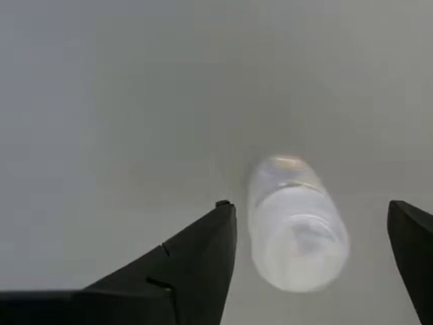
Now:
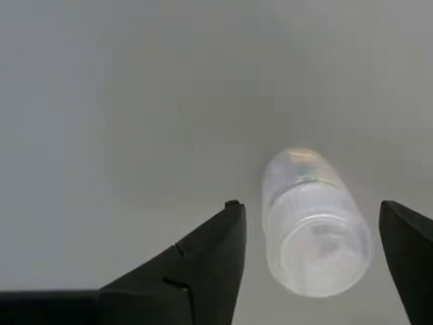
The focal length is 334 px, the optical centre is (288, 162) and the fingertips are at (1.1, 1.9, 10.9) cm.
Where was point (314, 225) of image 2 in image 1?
[296, 225]
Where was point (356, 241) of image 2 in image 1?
[334, 240]
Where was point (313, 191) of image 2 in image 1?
[296, 193]
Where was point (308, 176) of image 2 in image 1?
[291, 181]
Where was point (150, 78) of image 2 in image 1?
[145, 84]
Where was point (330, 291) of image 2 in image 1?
[311, 287]
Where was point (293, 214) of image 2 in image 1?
[278, 215]
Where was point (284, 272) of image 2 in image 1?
[268, 269]
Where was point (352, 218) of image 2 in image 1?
[331, 219]
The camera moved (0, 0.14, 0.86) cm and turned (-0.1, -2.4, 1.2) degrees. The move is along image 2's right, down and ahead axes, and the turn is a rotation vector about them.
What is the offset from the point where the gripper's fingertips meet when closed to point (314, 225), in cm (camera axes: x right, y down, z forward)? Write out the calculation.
In image 1: (296, 225)
Lens distortion: small
Corrected for the turn = (296, 225) rotated by (0.1, 2.4, -1.2) degrees = (311, 224)
Shift in x = 311 - 314 = -3 px, too small to triangulate
Depth: about 9.4 cm
Right of the camera = (x - centre x) * depth / focal length = (314 - 288) * 9.4 / 334 = 0.7 cm
Down from the camera = (y - centre y) * depth / focal length = (225 - 162) * 9.4 / 334 = 1.8 cm
From the fingertips = (right, down, depth) - fingertips = (0.7, 1.8, 9.4) - (1.1, 1.9, 10.9) = (-0.4, -0.1, -1.5) cm
Between the fingers? yes
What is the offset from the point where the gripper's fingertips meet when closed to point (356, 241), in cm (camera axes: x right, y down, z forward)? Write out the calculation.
In image 1: (334, 240)
Lens distortion: small
Corrected for the turn = (334, 240) rotated by (0.1, 2.4, -1.2) degrees = (350, 239)
Shift in x = 350 - 356 = -6 px, too small to triangulate
Depth: about 9.6 cm
Right of the camera = (x - centre x) * depth / focal length = (356 - 288) * 9.6 / 334 = 2.0 cm
Down from the camera = (y - centre y) * depth / focal length = (241 - 162) * 9.6 / 334 = 2.3 cm
From the fingertips = (right, down, depth) - fingertips = (2.0, 2.3, 9.6) - (1.1, 1.9, 10.9) = (0.9, 0.4, -1.3) cm
Between the fingers? yes
